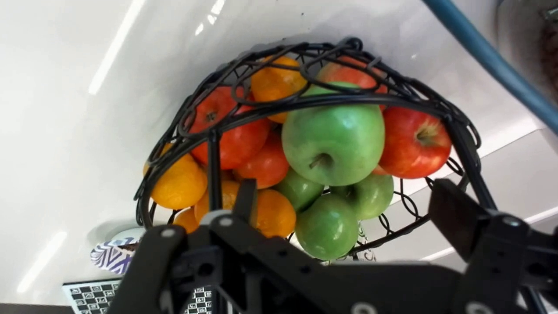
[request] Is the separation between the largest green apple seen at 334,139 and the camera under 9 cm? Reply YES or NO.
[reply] NO.
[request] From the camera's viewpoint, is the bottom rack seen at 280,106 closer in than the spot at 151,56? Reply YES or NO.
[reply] YES.
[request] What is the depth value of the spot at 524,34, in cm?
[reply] Close to 23.3 cm.
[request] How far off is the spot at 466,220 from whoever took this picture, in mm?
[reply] Maybe 128 mm.
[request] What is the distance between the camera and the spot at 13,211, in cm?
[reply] Its depth is about 42.4 cm.
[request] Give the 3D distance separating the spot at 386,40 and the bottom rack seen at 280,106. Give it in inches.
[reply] The distance is about 5.9 in.
